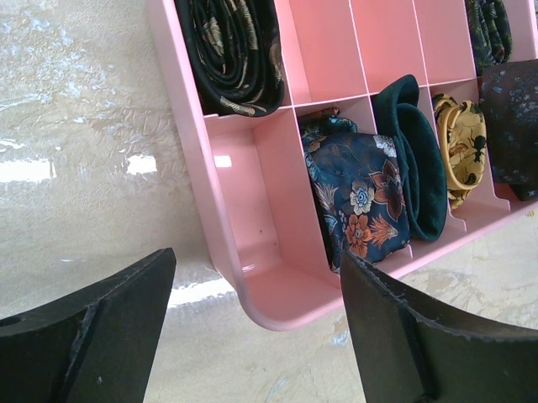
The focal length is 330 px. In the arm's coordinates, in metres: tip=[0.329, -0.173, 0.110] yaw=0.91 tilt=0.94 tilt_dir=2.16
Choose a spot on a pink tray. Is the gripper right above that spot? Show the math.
Pink tray: pixel (346, 48)
Spot straight below the gripper: (213, 244)
Offset right in the picture: about 0.083 m
Offset up in the picture: about 0.137 m
Picture right, in the arm's axes = (cos(yaw), sin(yaw)) = (cos(0.91), sin(0.91)) = (0.614, 0.790)
Picture up, in the arm's axes = (-sin(yaw), cos(yaw)) = (-0.790, 0.614)
Move = offset right * picture right + offset up * picture up = 0.083 * (0.614, 0.790) + 0.137 * (-0.790, 0.614) = (-0.057, 0.150) m
Target = tip + move = (0.329, -0.173) + (-0.057, 0.150) = (0.272, -0.023) m
Distance to move = sqrt((-0.057)^2 + 0.150^2) = 0.160 m
Lined up (within 0.02 m)? 0.160 >= 0.02, so no
